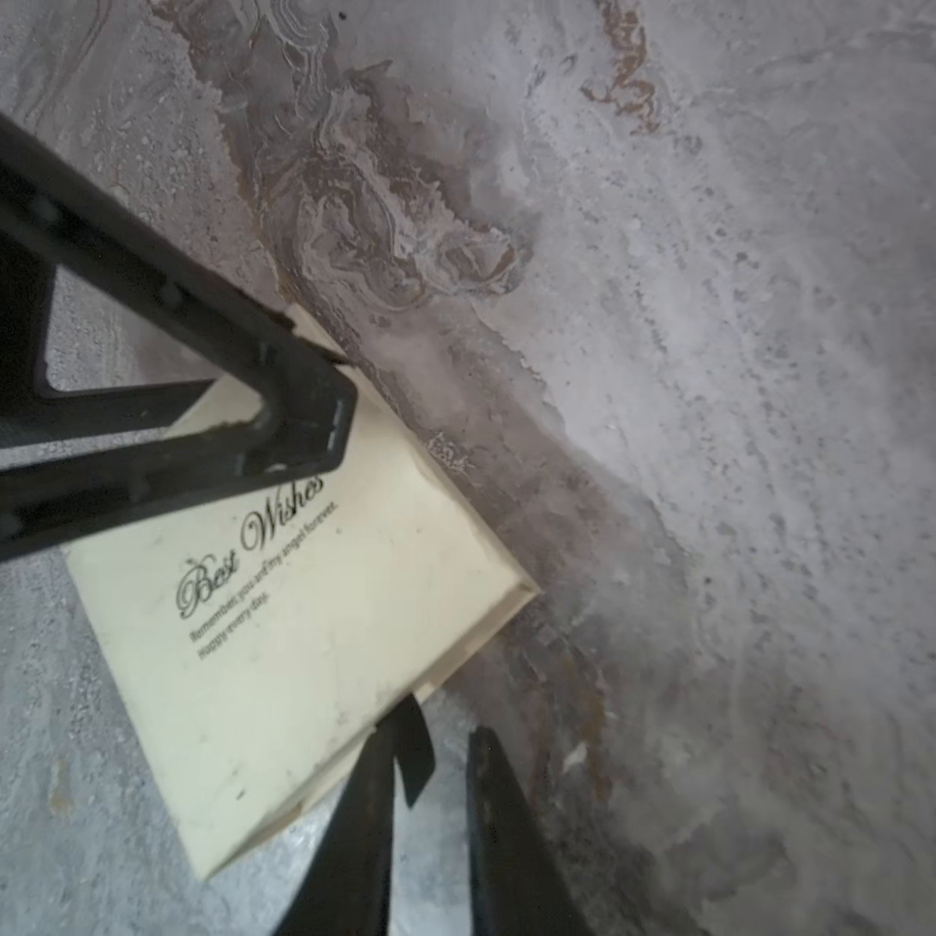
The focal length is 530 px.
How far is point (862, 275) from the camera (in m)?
0.121
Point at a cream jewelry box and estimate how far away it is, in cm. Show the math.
Position in the image: (298, 652)
Edge pixels: (130, 718), (462, 495)
Apparent span = √((462 - 130)² + (718 - 495)²) = 400 px
Actual span ≈ 8.6 cm
Depth = focal length × actual span / apparent span = 530 × 8.6 / 400 = 11.4 cm
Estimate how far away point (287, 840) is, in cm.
12.4
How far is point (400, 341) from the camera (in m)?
0.152
